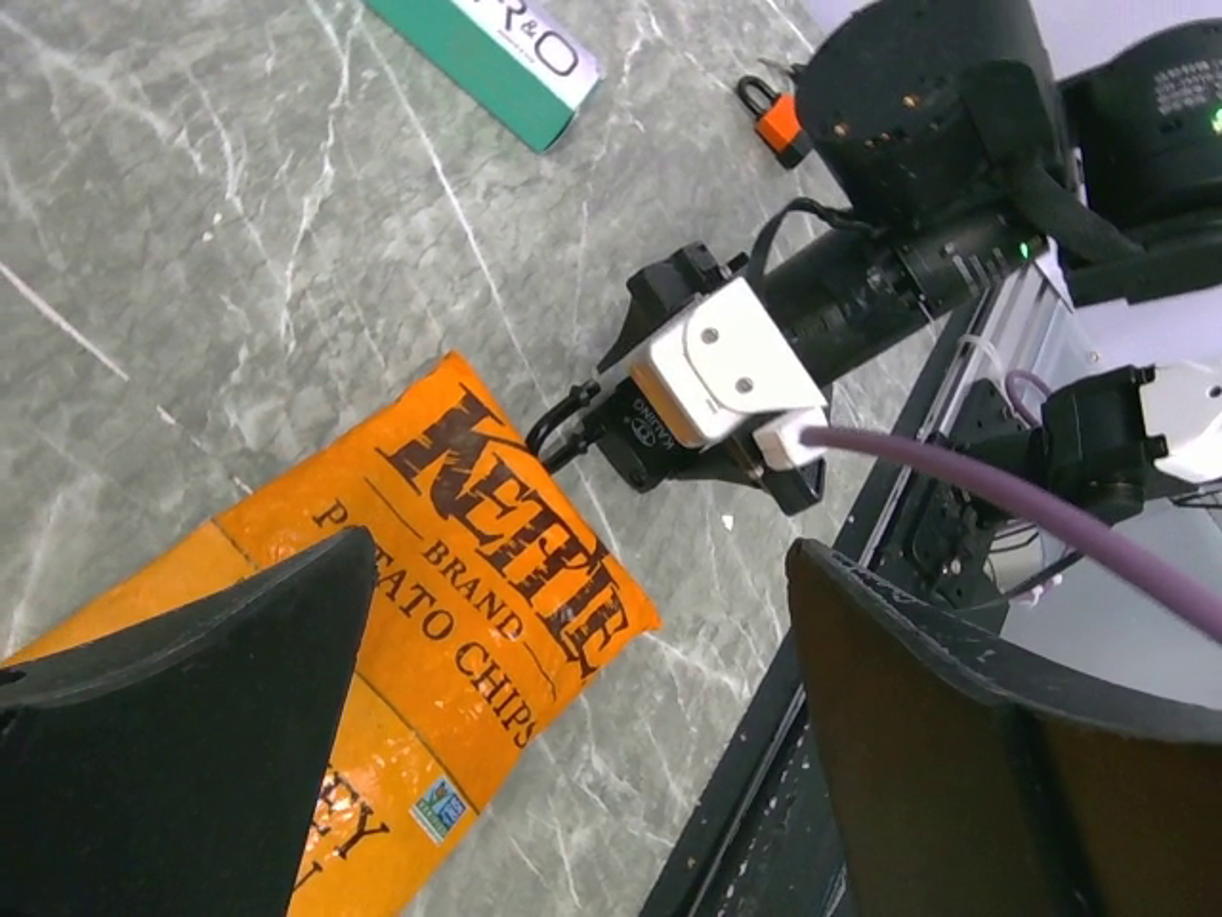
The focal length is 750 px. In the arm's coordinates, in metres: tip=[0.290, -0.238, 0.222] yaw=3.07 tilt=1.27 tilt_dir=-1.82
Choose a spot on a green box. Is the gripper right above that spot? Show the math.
Green box: at (503, 48)
Spot straight below the gripper: (353, 642)
Offset right in the image: about 0.026 m
Offset up in the image: about 0.303 m
Image right, in the arm's axes = (cos(yaw), sin(yaw)) = (cos(3.07), sin(3.07)) = (-0.997, 0.072)
Image up, in the arm's axes = (-sin(yaw), cos(yaw)) = (-0.072, -0.997)
Move = offset right * image right + offset up * image up = 0.026 * (-0.997, 0.072) + 0.303 * (-0.072, -0.997) = (-0.048, -0.300) m
Goal = tip + move = (0.290, -0.238) + (-0.048, -0.300) = (0.242, -0.538) m
Distance to move = sqrt((-0.048)^2 + (-0.300)^2) = 0.304 m
Lined up (within 0.02 m)? 0.304 >= 0.02, so no
